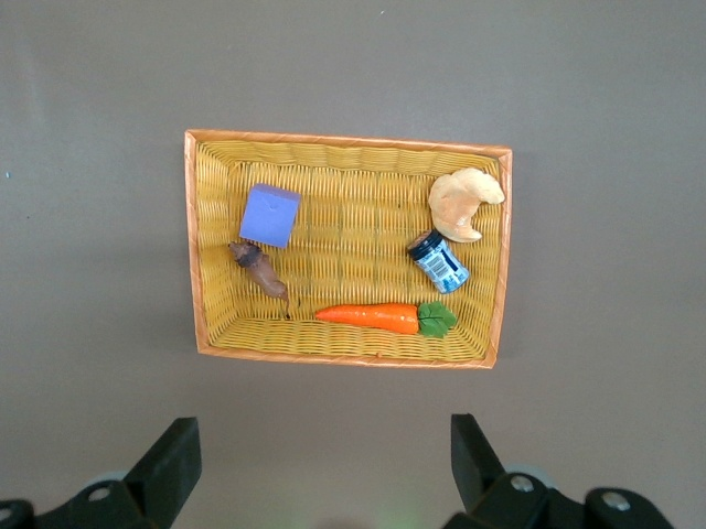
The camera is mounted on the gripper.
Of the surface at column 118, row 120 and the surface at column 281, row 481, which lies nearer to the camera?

surface at column 118, row 120

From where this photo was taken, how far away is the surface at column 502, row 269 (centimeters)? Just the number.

53.8

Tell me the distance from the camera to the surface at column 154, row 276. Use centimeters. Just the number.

60.0

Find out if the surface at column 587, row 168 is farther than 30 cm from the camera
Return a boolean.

True

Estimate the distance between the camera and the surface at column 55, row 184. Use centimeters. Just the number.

57.8

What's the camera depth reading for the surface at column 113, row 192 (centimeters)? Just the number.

58.0

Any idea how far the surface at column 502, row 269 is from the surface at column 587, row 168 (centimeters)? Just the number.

19.3

